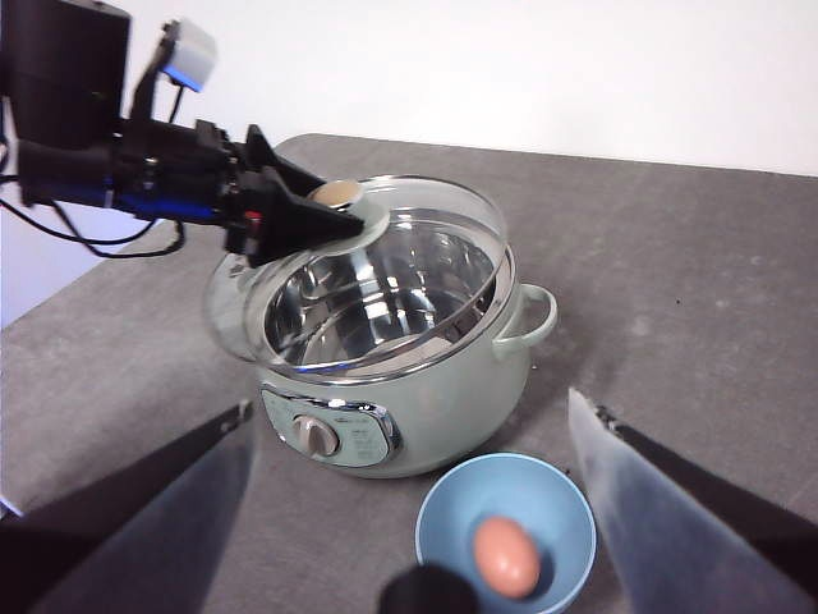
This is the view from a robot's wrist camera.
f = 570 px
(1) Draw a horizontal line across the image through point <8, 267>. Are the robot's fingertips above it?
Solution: no
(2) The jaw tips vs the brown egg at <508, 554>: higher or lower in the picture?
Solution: higher
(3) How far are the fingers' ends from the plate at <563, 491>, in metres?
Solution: 0.310 m
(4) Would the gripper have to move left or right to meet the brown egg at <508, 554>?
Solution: right
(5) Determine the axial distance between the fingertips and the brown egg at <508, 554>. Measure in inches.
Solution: 7.3 in
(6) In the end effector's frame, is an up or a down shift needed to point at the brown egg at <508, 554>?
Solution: down
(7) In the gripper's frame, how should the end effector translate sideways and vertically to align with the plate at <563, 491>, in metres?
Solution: right 0.102 m, then down 0.197 m
